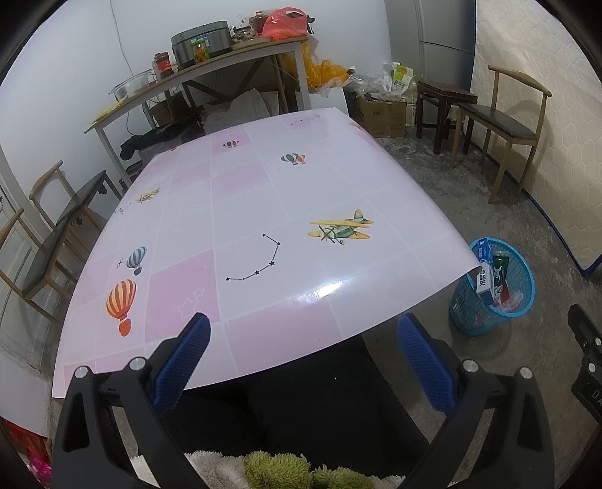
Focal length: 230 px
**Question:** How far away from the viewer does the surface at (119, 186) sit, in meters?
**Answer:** Approx. 1.239 m

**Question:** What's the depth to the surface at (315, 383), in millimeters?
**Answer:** Approx. 199 mm

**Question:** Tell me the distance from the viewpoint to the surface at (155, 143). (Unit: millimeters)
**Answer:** Approx. 1019 mm

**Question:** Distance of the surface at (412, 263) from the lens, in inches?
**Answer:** Approx. 8.6 in

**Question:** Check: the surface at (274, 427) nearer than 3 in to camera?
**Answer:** No

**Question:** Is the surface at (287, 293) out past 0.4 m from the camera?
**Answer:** No

